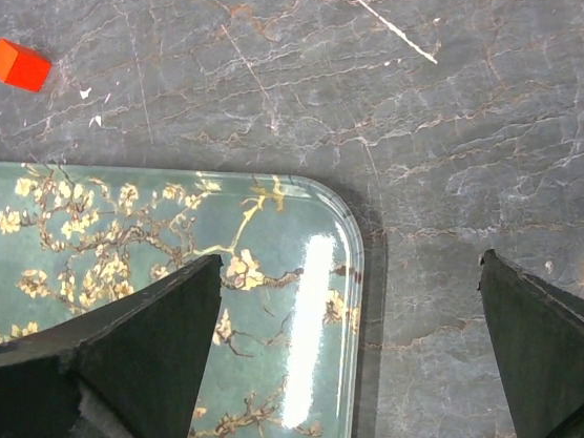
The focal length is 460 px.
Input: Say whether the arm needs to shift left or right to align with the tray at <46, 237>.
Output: left
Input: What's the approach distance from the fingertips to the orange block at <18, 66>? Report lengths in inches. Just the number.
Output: 8.1
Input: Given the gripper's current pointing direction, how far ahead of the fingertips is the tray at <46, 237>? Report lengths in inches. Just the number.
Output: 4.4
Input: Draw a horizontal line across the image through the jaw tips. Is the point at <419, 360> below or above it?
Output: below
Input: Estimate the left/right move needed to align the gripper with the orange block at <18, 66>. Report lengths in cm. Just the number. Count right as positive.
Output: -24.1
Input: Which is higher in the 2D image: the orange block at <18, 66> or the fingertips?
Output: the orange block at <18, 66>
